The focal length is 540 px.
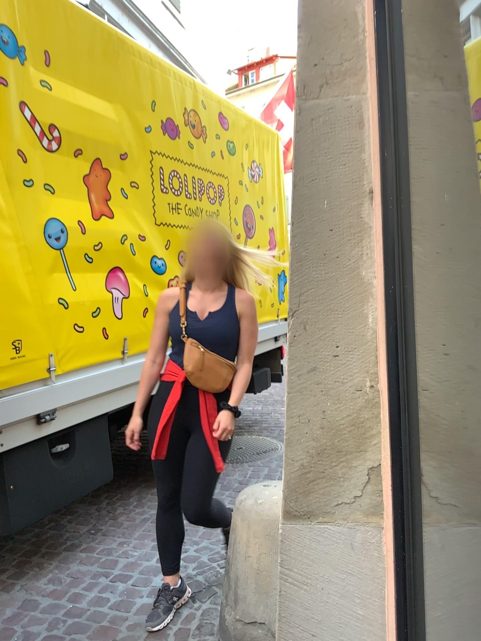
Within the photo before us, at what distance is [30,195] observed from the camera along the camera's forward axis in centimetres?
235

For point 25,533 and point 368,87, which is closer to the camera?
point 368,87

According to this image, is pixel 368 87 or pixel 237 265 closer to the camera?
pixel 368 87

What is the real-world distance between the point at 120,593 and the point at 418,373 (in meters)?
1.84

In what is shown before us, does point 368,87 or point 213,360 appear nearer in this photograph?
point 368,87

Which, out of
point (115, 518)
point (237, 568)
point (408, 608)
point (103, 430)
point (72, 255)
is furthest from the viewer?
point (115, 518)

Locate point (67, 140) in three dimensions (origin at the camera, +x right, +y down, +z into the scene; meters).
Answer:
(-0.84, -0.86, 2.58)

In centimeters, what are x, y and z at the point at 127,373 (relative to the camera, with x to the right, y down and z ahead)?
(-64, 31, 302)

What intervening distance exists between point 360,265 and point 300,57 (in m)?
0.48

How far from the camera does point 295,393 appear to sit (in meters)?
1.15

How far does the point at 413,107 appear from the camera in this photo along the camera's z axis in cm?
110

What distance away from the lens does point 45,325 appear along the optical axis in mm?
2400

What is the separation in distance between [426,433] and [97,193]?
7.27 feet

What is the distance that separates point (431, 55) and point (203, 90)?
3.10 meters

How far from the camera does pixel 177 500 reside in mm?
2158

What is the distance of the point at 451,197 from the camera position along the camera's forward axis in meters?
1.06

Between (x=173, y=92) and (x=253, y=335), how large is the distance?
2.06m

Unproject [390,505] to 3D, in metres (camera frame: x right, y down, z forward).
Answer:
(0.29, 0.36, 1.03)

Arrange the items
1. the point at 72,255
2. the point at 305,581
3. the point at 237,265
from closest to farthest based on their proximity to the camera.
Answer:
the point at 305,581 → the point at 237,265 → the point at 72,255

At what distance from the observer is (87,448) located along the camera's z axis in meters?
2.71

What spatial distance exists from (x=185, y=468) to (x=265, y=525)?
17.2 inches

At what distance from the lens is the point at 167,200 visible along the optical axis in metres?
3.36

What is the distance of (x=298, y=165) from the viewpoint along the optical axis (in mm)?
1188
